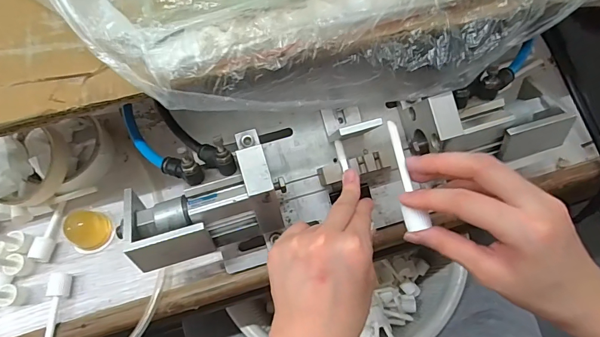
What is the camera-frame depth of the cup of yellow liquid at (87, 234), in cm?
36.7
